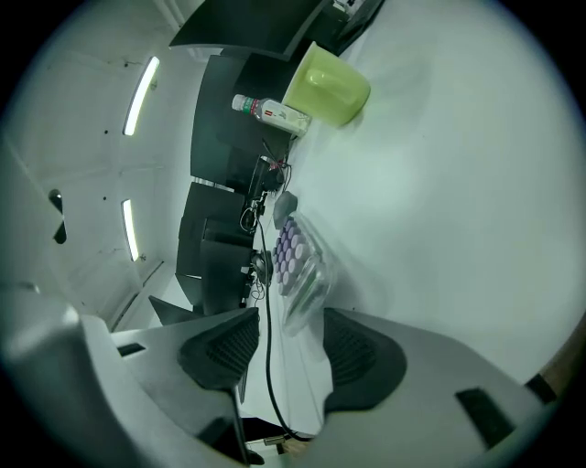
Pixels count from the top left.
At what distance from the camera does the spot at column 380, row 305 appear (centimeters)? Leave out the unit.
7.9

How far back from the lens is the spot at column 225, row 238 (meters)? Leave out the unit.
0.577

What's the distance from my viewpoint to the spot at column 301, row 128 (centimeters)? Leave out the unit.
29.9

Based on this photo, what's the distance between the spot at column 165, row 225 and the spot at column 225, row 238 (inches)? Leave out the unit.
120.4

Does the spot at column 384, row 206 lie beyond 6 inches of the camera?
no

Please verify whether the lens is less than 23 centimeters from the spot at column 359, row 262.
yes

